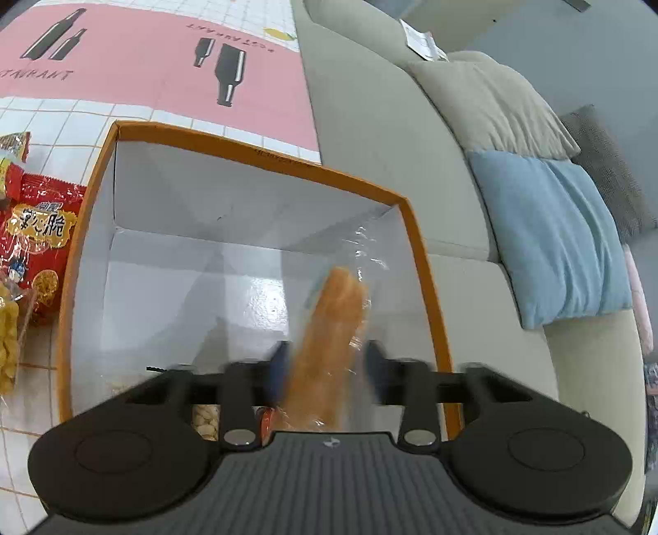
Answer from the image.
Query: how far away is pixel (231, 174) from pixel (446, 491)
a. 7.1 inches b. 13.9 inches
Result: a
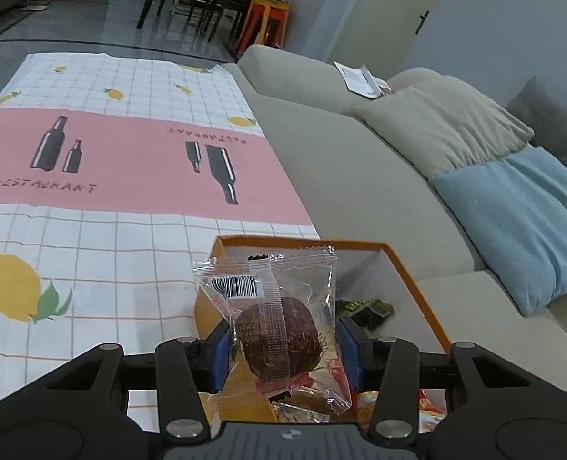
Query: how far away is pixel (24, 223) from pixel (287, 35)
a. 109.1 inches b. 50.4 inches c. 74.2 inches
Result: a
